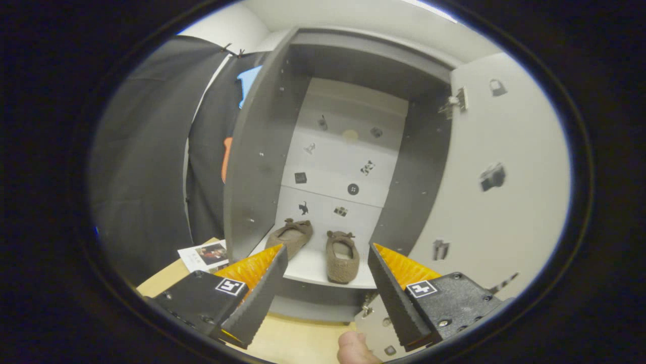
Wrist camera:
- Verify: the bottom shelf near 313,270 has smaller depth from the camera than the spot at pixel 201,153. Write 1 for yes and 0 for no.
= 1
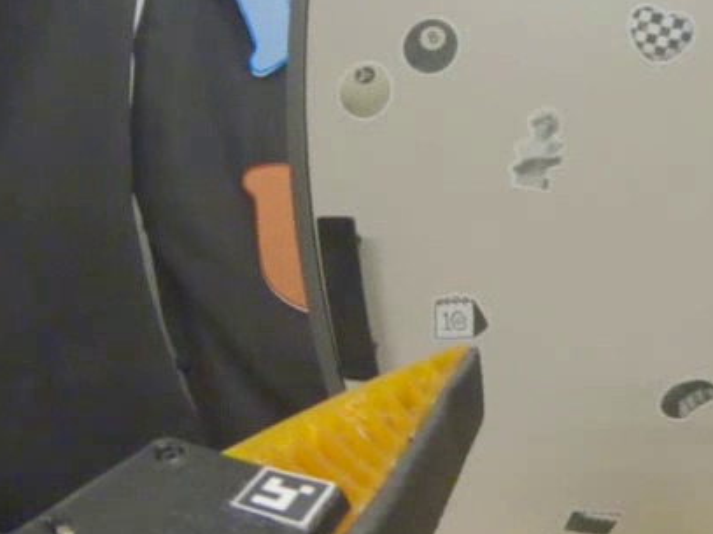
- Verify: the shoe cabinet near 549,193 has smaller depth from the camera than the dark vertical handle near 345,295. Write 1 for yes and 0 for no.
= 1
